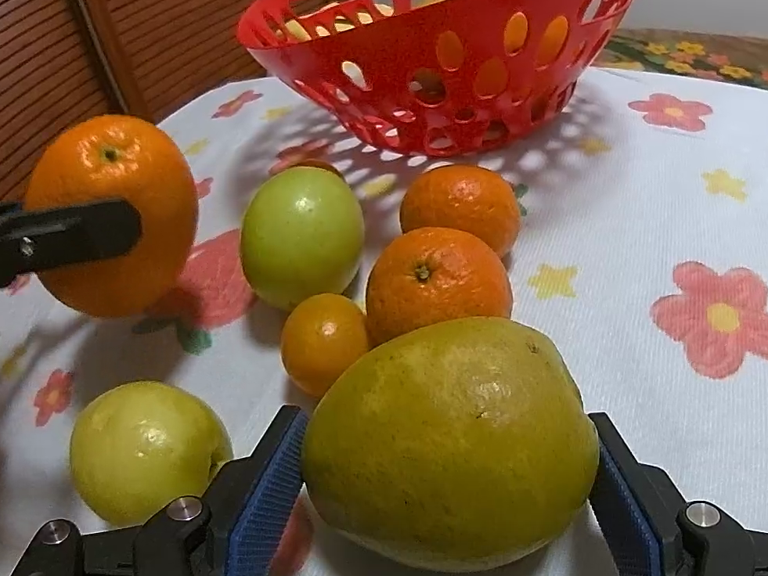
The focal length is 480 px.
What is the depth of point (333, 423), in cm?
9.3
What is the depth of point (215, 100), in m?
0.446
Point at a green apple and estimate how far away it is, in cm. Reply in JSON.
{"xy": [301, 235], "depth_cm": 16.3}
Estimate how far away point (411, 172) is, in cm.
25.7
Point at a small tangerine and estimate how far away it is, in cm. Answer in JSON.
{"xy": [325, 345], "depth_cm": 14.3}
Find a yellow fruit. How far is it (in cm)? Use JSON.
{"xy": [147, 451], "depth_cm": 10.6}
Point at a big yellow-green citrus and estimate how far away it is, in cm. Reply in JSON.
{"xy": [452, 443], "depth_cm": 8.1}
